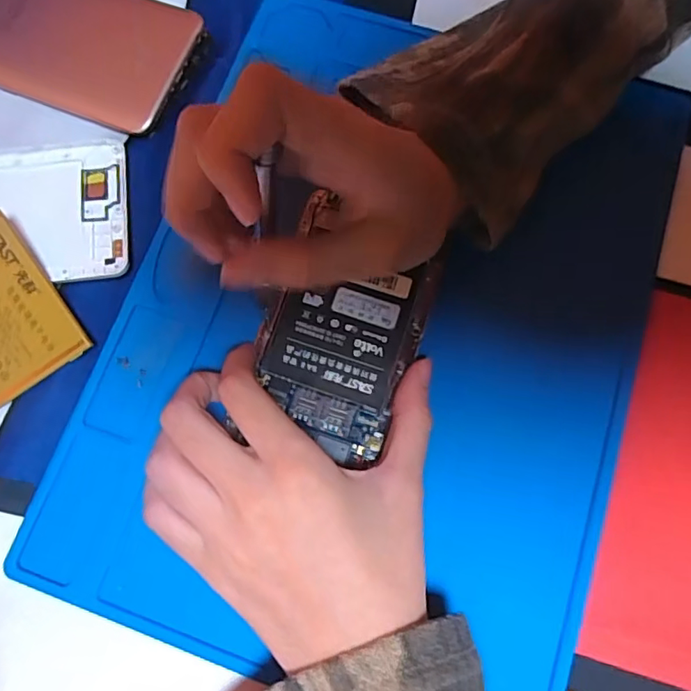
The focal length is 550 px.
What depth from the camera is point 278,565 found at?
7.45 inches

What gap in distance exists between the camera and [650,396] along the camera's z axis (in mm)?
261

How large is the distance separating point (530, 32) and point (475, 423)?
6.68 inches

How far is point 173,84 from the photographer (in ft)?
0.905

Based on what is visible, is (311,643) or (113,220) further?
(113,220)

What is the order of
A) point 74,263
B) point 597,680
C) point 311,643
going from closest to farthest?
point 311,643
point 597,680
point 74,263

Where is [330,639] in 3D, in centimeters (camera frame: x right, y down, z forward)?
(-0.5, 10.0, 18.5)

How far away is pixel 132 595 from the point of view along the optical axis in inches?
8.64

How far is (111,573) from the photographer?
0.727 feet

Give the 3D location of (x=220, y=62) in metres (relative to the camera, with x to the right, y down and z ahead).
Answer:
(-0.066, -0.149, 0.288)

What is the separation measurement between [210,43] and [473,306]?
0.194 metres

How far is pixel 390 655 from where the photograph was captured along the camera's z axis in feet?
0.594

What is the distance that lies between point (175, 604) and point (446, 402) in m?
0.143

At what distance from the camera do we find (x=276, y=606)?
191mm

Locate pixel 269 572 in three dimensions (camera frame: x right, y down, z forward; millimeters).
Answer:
(-27, 80, 190)

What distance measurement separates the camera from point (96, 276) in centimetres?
24.4

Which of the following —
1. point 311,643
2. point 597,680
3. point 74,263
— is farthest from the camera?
point 74,263

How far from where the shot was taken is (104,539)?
226 mm

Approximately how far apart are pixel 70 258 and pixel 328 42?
0.176m

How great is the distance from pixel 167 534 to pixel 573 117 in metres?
0.246

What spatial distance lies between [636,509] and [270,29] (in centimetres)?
29.5

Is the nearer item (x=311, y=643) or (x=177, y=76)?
(x=311, y=643)
